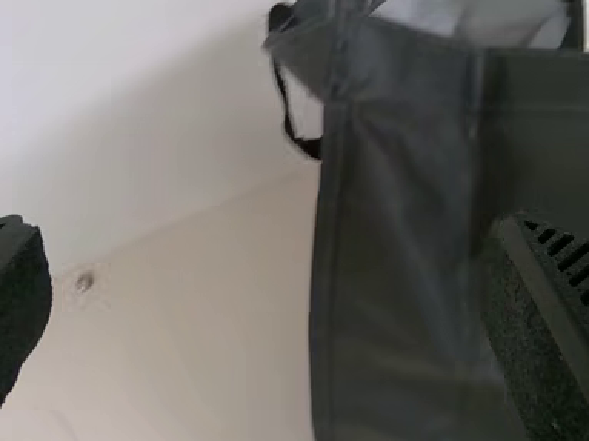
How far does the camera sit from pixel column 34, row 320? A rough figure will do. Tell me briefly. Somewhere near 11 centimeters.
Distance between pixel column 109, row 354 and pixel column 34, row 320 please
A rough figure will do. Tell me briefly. About 42 centimeters.
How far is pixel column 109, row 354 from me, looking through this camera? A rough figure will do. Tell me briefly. Pixel column 109, row 354 sits about 51 centimeters away.
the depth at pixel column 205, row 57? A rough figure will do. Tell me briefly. The camera is 44 centimeters from pixel column 205, row 57.
